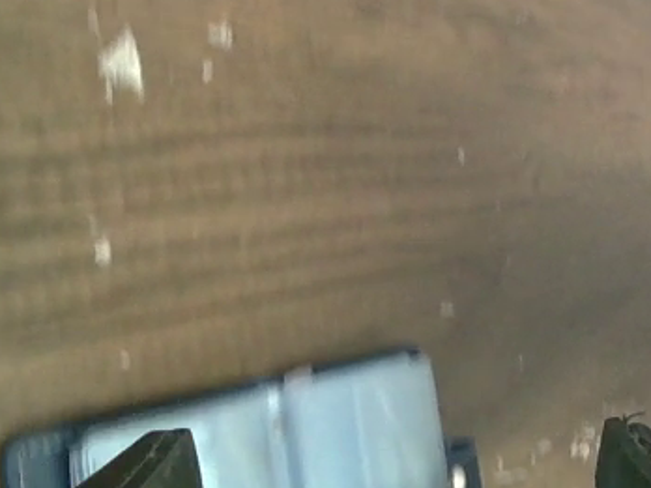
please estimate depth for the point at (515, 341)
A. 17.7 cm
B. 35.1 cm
B
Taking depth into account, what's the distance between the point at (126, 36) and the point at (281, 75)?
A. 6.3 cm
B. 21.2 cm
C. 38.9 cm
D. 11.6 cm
A
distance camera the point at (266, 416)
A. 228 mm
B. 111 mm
A
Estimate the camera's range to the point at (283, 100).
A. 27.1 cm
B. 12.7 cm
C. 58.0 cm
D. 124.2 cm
A
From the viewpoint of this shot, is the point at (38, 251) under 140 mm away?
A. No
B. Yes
A
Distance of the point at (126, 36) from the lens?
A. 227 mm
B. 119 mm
A
